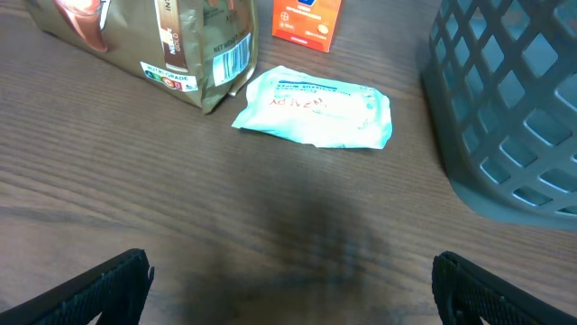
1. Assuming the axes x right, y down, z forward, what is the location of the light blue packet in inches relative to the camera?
1.1, -1.6, 9.2
